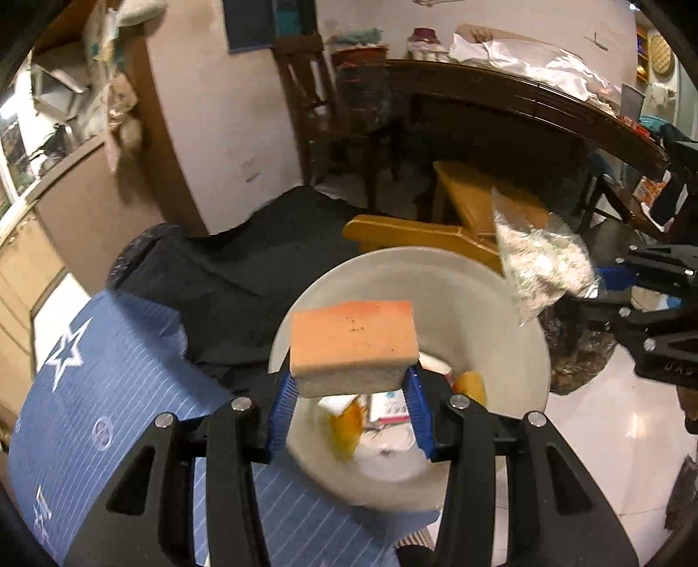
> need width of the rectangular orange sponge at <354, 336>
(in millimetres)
About 48 millimetres across.
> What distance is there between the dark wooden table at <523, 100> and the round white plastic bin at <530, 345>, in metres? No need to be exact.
0.45 metres or so.
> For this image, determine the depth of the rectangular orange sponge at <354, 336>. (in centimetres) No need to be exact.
The depth is 10 centimetres.
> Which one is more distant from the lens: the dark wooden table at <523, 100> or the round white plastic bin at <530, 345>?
That's the dark wooden table.
